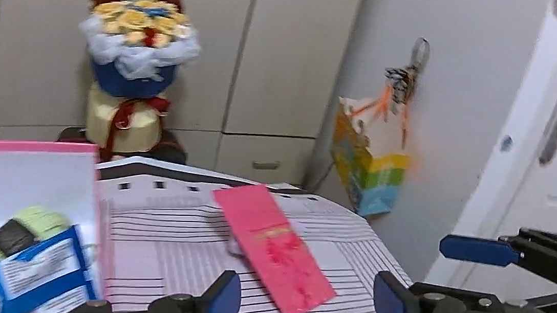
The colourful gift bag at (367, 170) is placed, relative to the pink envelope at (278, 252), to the right in this shot.
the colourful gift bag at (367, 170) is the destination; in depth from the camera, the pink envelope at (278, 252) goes farther
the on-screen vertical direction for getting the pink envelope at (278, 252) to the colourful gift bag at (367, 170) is up
